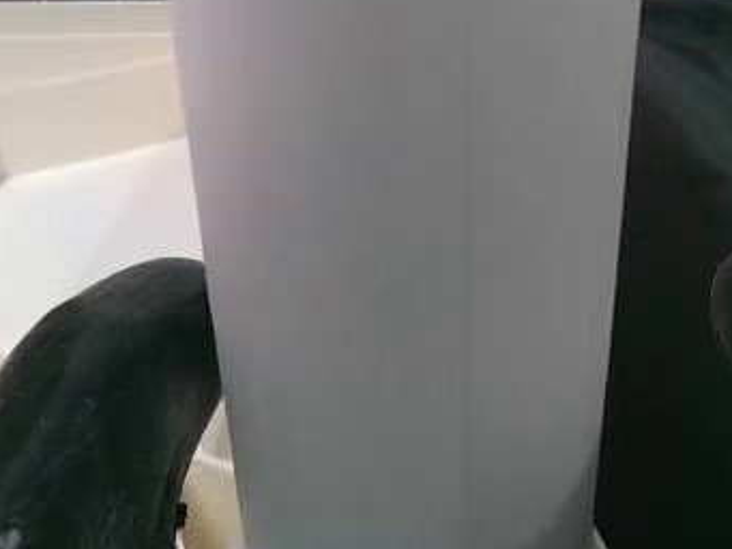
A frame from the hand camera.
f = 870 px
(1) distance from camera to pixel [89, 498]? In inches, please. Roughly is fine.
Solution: 3 inches
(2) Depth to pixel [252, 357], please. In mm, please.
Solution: 73 millimetres
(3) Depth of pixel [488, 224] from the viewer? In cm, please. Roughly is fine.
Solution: 6 centimetres
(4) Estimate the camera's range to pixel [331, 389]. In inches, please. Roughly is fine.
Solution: 3 inches
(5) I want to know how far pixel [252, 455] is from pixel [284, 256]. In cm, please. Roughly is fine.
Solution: 2 centimetres
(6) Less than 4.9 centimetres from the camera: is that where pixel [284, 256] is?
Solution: No
